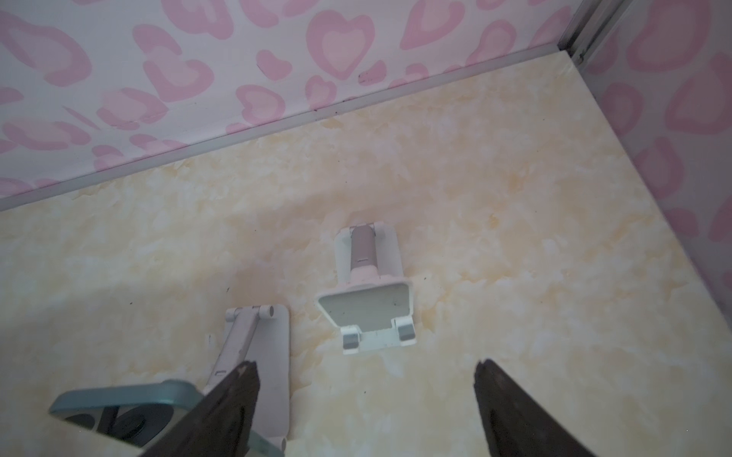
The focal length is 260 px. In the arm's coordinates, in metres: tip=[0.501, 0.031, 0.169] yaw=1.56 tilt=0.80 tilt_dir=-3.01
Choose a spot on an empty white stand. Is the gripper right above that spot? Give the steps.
Empty white stand: at (368, 312)
Where the gripper would land: (384, 342)
Gap right in the picture ≈ -0.008 m
Gap up in the picture ≈ 0.023 m
Picture right, in the arm's axes = (cos(yaw), sin(yaw)) = (cos(1.56), sin(1.56)) = (0.011, 1.000)
Picture up, in the arm's axes = (-sin(yaw), cos(yaw)) = (-1.000, 0.011)
Move = gap right * picture right + gap up * picture up = -0.008 * (0.011, 1.000) + 0.023 * (-1.000, 0.011) = (-0.023, -0.008) m
Goal = tip + move = (0.501, 0.031) + (-0.023, -0.008) = (0.478, 0.023) m
Length of the move = sqrt((-0.023)^2 + (-0.008)^2) = 0.024 m
Lined up (within 0.02 m)? 0.024 >= 0.02, so no
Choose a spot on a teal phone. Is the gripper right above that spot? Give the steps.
Teal phone: at (119, 400)
Where the gripper would land: (384, 342)
Gap right in the picture ≈ -0.113 m
Gap up in the picture ≈ -0.013 m
Picture right, in the arm's axes = (cos(yaw), sin(yaw)) = (cos(1.56), sin(1.56)) = (0.011, 1.000)
Picture up, in the arm's axes = (-sin(yaw), cos(yaw)) = (-1.000, 0.011)
Move = gap right * picture right + gap up * picture up = -0.113 * (0.011, 1.000) + (-0.013) * (-1.000, 0.011) = (0.012, -0.113) m
Goal = tip + move = (0.501, 0.031) + (0.012, -0.113) = (0.513, -0.082) m
Length of the move = sqrt(0.012^2 + (-0.113)^2) = 0.114 m
Lined up (within 0.02 m)? 0.114 >= 0.02, so no
